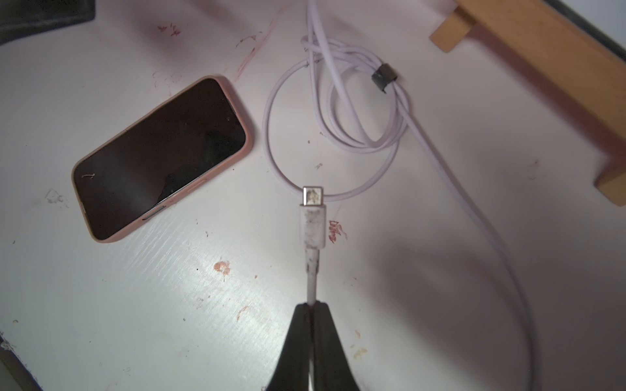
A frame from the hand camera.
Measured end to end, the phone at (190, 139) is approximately 15 centimetres.
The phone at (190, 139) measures 8 centimetres across.
